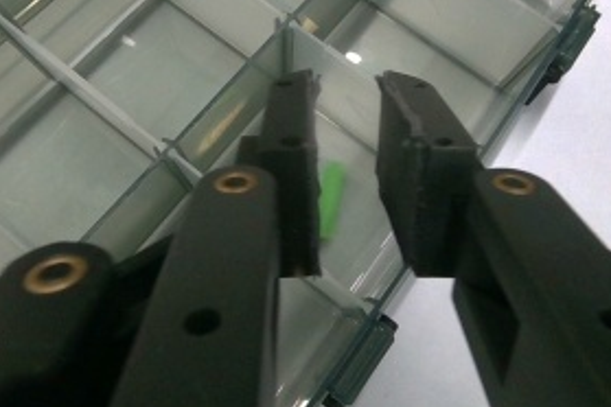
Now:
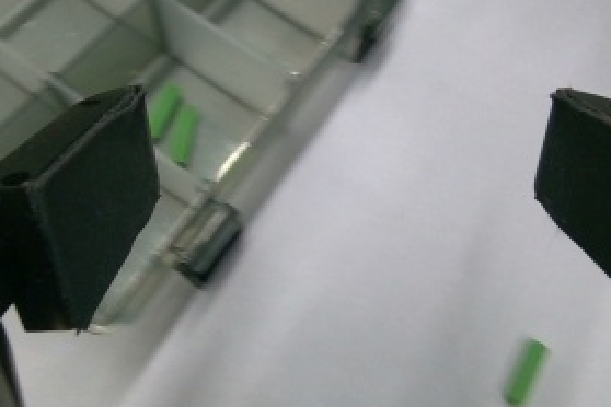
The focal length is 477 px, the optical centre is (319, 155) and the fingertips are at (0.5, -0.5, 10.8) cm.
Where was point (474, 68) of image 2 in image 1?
out of view
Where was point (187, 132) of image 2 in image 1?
[333, 197]
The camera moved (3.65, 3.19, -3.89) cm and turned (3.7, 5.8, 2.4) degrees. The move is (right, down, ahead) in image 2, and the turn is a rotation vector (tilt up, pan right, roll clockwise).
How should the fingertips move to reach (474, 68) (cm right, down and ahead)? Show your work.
In image 1: out of view, so can't triangulate
Depth ≈ 23.1 cm
Right of the camera = (x − centre x) × depth / focal length = (474 − 319) × 23.1 / 477 = 7.5 cm
Down from the camera = (y − centre y) × depth / focal length = (68 − 155) × 23.1 / 477 = -4.2 cm
Offset = (right, down, depth) − fingertips = (7.5, -4.2, 23.1) − (0.5, -0.5, 10.8) = (7.0, -3.7, 12.3) cm
Between the fingers? no
